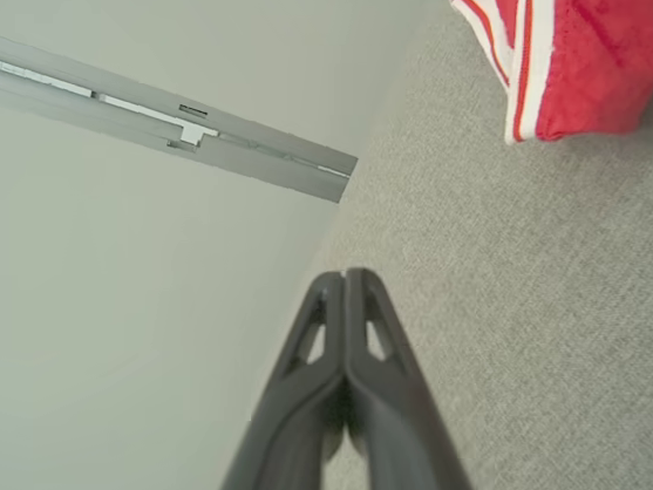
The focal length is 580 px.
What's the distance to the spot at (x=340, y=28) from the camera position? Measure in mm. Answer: Roughly 707 mm.
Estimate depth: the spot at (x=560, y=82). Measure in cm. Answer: Roughly 17.4 cm.
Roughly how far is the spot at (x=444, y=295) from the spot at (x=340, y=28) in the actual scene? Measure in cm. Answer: About 52.7 cm apart.
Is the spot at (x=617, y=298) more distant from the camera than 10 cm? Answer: yes
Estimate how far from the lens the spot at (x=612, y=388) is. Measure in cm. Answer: 17.4 cm, roughly.
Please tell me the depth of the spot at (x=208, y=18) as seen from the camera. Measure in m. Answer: About 0.677 m from the camera.
